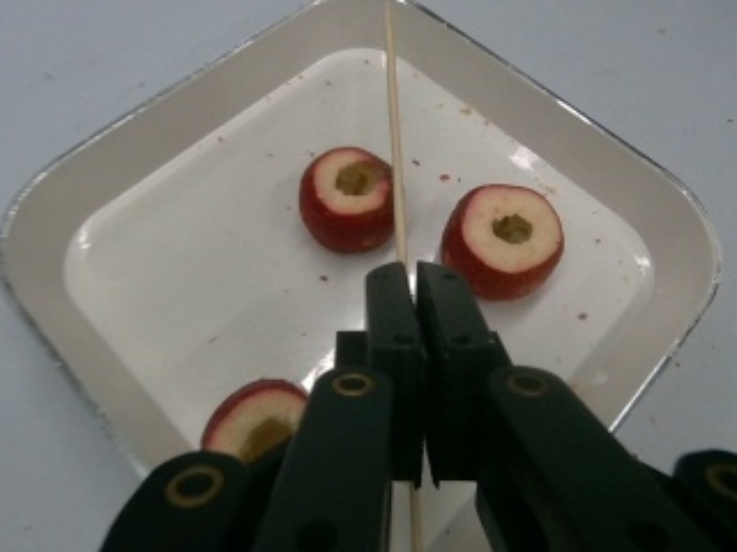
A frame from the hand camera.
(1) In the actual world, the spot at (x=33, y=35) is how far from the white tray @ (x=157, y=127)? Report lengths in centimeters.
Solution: 8.1 cm
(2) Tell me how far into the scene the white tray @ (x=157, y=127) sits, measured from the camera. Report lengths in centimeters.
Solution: 14.9 cm
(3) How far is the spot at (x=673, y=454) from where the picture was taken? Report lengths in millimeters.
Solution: 128 mm
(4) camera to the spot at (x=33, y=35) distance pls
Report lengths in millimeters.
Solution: 180 mm
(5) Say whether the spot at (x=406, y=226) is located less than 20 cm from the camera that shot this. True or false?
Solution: True
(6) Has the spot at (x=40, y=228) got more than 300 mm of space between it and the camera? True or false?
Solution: False
